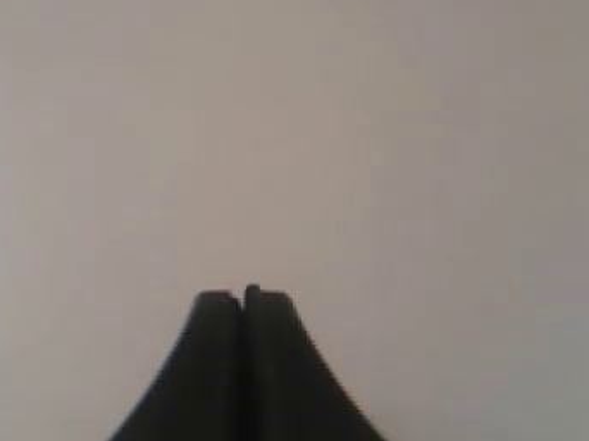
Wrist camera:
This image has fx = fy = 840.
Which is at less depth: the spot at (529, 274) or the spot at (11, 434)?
the spot at (11, 434)

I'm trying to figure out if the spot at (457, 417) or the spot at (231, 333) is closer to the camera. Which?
the spot at (231, 333)

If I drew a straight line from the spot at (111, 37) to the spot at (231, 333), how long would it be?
about 26.7 cm

